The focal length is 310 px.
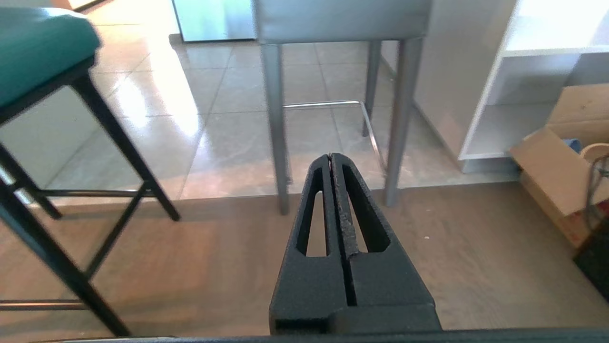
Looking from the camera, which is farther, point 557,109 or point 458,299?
point 557,109

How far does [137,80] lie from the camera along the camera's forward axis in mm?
1830

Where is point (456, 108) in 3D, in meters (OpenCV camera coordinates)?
(0.502, -0.220, 1.027)

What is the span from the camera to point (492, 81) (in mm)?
851

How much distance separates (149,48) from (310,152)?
177.9 centimetres

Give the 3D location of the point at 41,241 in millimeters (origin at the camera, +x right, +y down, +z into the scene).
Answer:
(-461, 117, 524)

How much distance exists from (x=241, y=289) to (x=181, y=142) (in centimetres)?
77.3

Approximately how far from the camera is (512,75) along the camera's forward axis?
1202 millimetres

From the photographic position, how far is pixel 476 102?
90.6 cm

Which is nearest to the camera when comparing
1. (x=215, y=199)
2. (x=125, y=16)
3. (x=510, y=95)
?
(x=215, y=199)

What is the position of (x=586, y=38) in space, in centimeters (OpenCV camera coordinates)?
(78.9, -38.2, 85.9)

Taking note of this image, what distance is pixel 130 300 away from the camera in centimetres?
77.8

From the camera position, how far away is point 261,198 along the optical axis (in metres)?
1.053

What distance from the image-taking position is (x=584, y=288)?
784 mm

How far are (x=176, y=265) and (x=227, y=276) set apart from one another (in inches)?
6.11

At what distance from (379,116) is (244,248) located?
2.986ft

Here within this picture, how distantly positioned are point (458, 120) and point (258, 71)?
50.83 inches

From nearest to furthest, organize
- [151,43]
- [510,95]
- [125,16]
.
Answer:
1. [510,95]
2. [151,43]
3. [125,16]

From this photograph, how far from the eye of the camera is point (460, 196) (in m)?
1.039

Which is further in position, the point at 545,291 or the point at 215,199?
the point at 215,199

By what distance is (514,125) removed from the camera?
3.750 feet

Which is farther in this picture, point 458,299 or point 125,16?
point 125,16

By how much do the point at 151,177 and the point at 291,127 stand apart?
0.697 m
